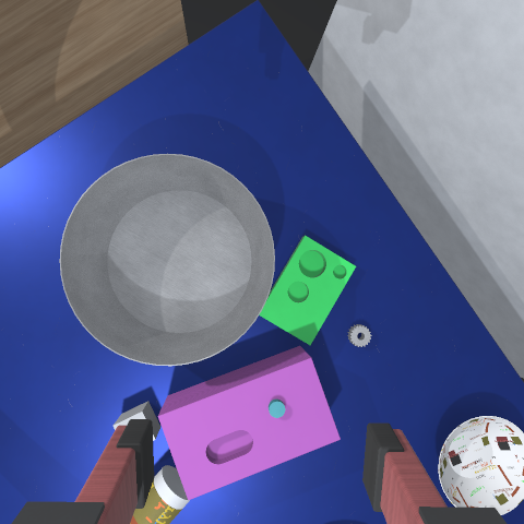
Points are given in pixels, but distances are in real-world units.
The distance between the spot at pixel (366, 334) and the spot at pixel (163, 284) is 28.6 cm.
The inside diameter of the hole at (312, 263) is 3.8 cm.
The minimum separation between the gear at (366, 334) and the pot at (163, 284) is 14.6 cm.
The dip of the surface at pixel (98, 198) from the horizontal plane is 83°.
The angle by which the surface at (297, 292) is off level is 0°.
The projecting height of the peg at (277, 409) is 0.8 cm.
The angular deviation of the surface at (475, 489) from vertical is 47°.
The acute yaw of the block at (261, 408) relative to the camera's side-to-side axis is 20°.
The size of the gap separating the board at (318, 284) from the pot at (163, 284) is 2.3 cm.
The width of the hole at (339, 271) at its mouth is 1.9 cm.
